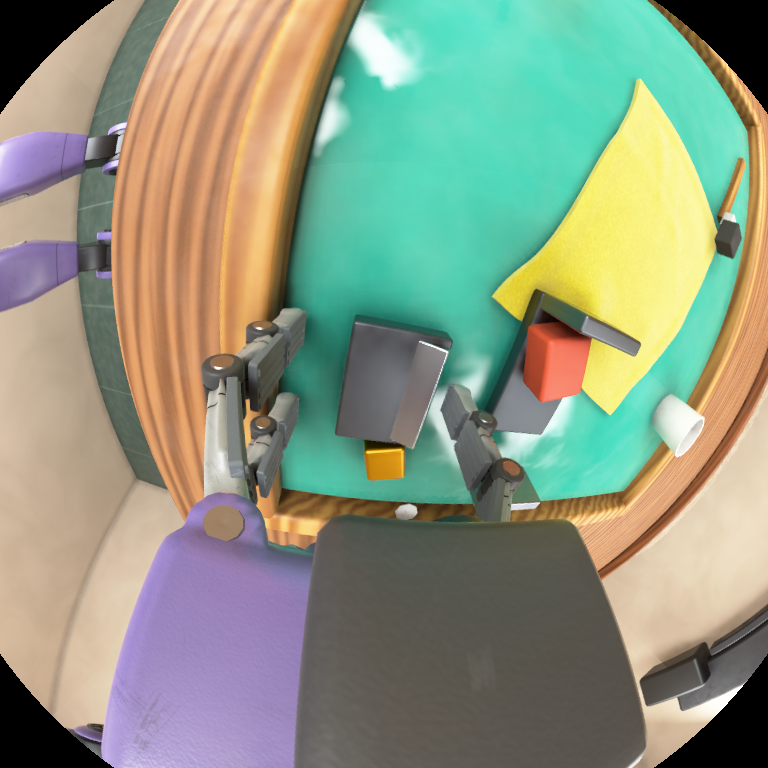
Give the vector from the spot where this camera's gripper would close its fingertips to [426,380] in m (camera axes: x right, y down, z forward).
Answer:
(0.029, -0.010, 0.001)

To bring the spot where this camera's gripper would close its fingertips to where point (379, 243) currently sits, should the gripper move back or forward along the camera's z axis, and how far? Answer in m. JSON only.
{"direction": "back", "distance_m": 0.018}

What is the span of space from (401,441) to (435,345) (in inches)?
2.65

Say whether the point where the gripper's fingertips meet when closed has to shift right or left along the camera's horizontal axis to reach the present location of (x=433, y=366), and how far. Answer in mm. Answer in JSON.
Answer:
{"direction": "right", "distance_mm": 32}

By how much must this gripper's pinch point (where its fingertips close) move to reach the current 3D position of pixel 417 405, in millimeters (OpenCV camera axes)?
(25, 5, 9)

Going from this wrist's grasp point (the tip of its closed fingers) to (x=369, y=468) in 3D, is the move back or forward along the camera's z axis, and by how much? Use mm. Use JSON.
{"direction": "forward", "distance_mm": 35}

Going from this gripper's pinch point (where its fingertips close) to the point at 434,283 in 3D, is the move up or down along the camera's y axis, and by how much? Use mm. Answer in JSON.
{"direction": "up", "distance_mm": 64}

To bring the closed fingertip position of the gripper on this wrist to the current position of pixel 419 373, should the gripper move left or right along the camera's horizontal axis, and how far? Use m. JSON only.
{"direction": "right", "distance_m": 0.025}

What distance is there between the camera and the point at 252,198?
98 mm

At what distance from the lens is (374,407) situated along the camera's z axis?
0.168 m

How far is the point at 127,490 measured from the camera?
1.203m

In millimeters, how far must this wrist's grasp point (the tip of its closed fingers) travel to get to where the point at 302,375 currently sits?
52

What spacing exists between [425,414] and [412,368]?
29mm

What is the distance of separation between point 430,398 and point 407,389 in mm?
14

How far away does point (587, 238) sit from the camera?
0.130 metres

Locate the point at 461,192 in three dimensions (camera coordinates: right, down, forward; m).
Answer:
(0.041, -0.102, 0.123)

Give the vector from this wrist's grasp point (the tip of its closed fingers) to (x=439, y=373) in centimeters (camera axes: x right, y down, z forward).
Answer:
(3.5, -1.3, -0.4)

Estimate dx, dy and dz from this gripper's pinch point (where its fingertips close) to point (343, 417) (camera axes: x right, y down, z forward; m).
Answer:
(-0.019, 0.013, 0.016)

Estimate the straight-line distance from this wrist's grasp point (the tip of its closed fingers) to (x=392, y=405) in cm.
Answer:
1.8

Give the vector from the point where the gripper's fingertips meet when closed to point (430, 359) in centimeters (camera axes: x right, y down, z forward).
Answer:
(3.0, -2.1, -0.5)
